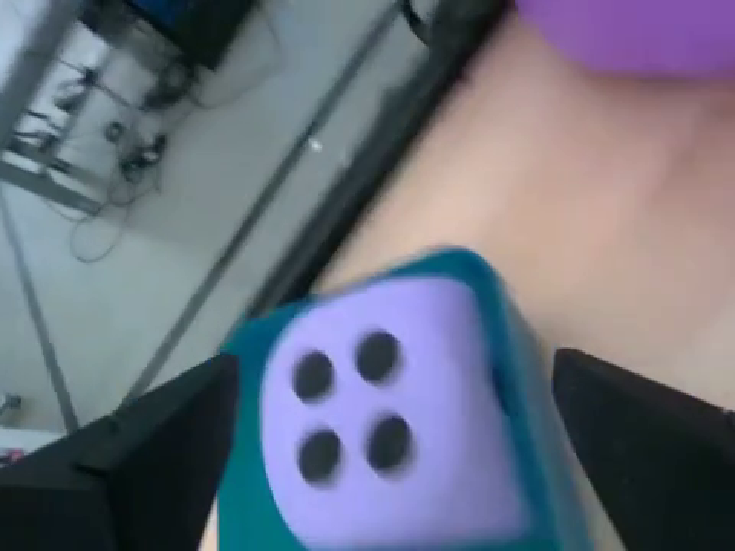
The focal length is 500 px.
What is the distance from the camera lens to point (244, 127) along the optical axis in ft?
6.024

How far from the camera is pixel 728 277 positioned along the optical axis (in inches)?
7.00

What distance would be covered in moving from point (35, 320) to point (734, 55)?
9.097 feet

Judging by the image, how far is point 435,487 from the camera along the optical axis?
121mm

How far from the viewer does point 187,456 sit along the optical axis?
0.079 metres

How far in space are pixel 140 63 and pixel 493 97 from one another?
8.411 ft

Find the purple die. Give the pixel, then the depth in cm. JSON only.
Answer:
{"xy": [389, 414], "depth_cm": 13.5}

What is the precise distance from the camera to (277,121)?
1.735 m

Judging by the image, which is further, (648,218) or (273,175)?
(273,175)

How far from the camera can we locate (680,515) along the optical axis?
72 millimetres

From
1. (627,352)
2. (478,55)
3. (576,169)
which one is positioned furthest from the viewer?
(478,55)

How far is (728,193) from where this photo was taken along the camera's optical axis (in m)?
0.186

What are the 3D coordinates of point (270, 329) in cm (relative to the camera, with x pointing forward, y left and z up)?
(20.2, 4.0, -2.2)

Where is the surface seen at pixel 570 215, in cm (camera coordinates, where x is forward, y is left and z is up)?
(21.5, -8.6, 2.6)

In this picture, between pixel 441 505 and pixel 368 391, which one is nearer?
pixel 441 505

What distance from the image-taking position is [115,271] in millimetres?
2039

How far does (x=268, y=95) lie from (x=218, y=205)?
44.8cm

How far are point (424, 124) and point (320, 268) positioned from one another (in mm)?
95
